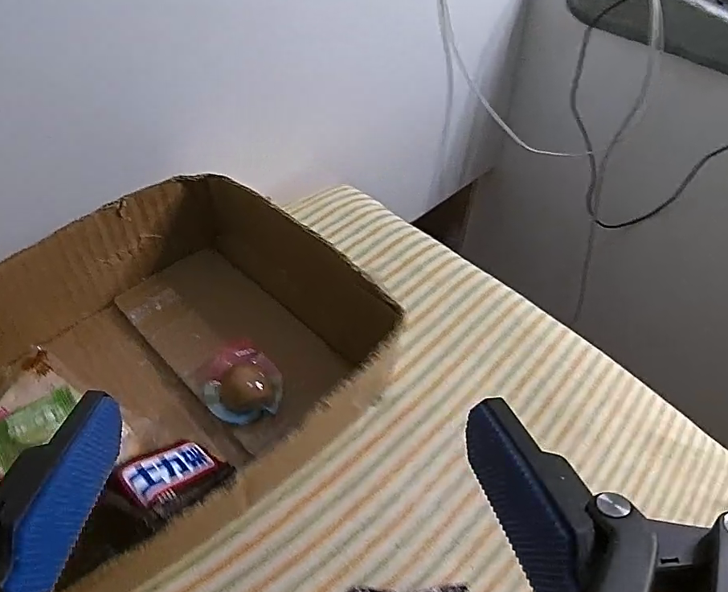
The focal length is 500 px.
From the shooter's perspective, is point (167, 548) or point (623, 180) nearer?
point (167, 548)

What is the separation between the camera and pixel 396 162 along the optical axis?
48.4cm

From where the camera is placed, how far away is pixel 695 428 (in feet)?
0.839

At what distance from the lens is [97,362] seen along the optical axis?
0.249m

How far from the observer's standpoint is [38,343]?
0.248m

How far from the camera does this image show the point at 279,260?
27.8 centimetres

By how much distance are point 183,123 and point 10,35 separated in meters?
0.124

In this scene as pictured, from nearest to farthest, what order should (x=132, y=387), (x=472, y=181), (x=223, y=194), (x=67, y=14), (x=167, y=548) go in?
(x=167, y=548)
(x=67, y=14)
(x=132, y=387)
(x=223, y=194)
(x=472, y=181)

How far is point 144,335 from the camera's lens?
0.863 feet

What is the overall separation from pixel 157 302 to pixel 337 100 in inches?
8.19

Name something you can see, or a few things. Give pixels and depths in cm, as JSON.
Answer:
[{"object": "striped cloth", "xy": [569, 372], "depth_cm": 28.1}, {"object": "open brown cardboard box", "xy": [352, 396], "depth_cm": 20.7}]

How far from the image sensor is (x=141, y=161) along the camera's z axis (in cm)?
26.6

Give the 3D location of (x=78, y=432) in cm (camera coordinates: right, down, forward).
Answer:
(-5.8, 2.9, 8.7)

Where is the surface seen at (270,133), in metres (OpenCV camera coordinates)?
(-0.065, -0.116, 0.336)

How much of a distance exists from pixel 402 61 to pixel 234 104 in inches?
7.04

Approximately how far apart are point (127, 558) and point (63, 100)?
21.6 centimetres

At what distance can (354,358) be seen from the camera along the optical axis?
26.6cm

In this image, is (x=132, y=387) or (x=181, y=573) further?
(x=132, y=387)
